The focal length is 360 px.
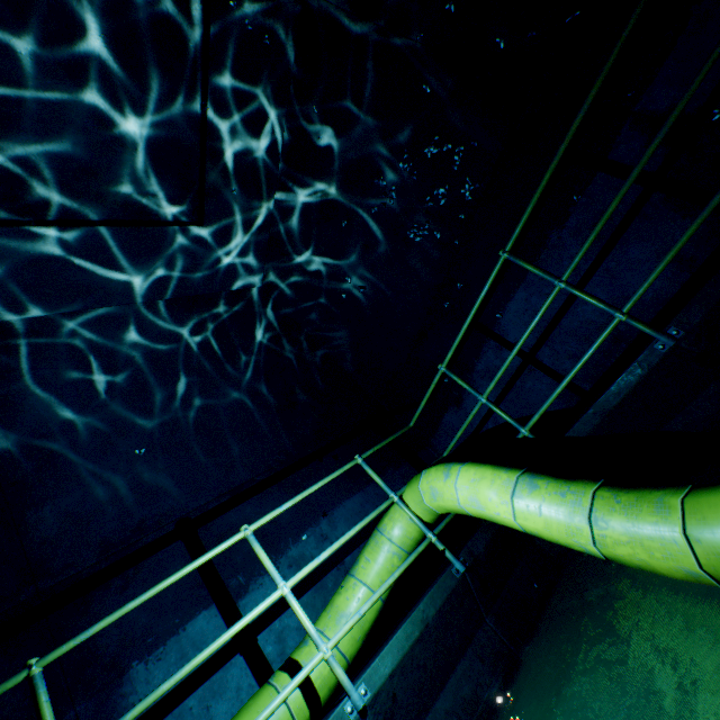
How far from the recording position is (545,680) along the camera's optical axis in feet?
8.18

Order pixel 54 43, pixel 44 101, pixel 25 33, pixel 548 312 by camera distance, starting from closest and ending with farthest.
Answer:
1. pixel 25 33
2. pixel 54 43
3. pixel 44 101
4. pixel 548 312

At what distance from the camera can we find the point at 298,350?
18.3ft

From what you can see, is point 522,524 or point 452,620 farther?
point 452,620

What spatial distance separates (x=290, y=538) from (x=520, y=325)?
3732 millimetres

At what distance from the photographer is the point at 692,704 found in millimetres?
1566

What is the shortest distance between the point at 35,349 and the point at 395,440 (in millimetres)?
4596

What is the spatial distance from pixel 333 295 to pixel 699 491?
14.6ft

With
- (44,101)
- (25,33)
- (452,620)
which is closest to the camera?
(25,33)

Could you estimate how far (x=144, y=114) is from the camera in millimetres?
2828

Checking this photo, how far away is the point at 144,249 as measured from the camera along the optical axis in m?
3.48

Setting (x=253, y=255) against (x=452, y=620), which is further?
(x=253, y=255)

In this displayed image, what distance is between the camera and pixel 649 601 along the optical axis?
2.38 meters

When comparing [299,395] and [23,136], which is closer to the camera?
[23,136]

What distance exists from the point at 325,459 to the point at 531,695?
3.25 m

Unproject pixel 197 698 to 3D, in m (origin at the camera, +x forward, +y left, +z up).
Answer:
(2.97, 1.34, -2.79)

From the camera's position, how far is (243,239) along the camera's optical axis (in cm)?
414

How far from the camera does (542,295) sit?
13.6 ft

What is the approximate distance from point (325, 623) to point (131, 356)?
330 centimetres

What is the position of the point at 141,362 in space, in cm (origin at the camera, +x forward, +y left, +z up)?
(405, 246, -3)

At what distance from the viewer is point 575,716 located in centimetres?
216

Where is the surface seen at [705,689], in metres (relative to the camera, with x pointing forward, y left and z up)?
(1.57, -1.51, -1.43)

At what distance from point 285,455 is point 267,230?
2908 mm
